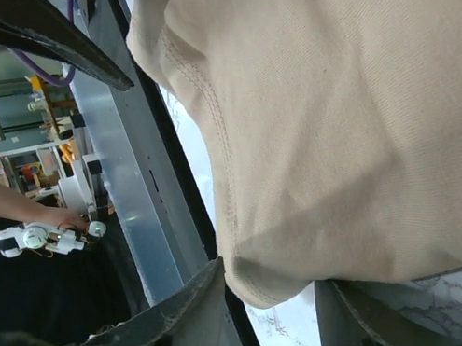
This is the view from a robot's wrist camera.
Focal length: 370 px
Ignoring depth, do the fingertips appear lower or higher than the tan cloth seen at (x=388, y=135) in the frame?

lower

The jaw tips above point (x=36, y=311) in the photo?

yes

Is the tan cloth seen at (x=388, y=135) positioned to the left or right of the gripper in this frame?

right

